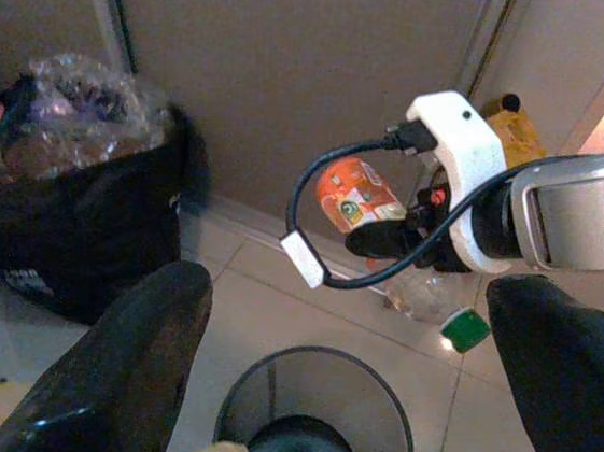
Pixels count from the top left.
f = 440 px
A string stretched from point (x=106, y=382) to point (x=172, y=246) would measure 913 millimeters.
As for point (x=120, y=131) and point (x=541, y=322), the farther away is point (x=120, y=131).
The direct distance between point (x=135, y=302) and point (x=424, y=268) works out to 245 millimeters.
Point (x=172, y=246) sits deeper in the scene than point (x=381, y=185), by 582 millimeters.
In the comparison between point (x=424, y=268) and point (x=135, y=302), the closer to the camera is point (x=135, y=302).
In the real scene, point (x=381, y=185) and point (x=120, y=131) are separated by 561 millimeters, point to point.
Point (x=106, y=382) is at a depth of 61 millimeters.
